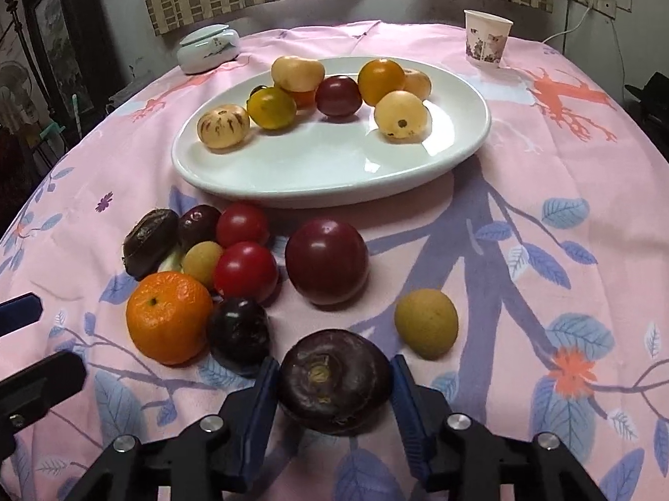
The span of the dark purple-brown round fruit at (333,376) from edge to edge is 4 cm.
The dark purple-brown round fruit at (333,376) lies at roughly 10 cm from the camera.
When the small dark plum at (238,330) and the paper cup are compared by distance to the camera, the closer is the small dark plum.
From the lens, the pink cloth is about 14 cm away.
